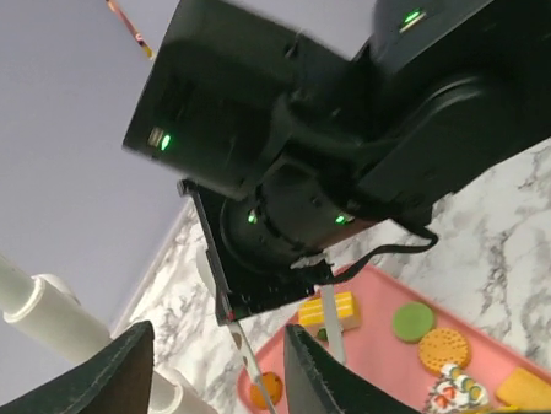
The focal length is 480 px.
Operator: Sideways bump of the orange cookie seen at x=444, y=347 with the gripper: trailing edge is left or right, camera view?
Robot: Left.
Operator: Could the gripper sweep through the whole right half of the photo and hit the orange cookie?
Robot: Yes.
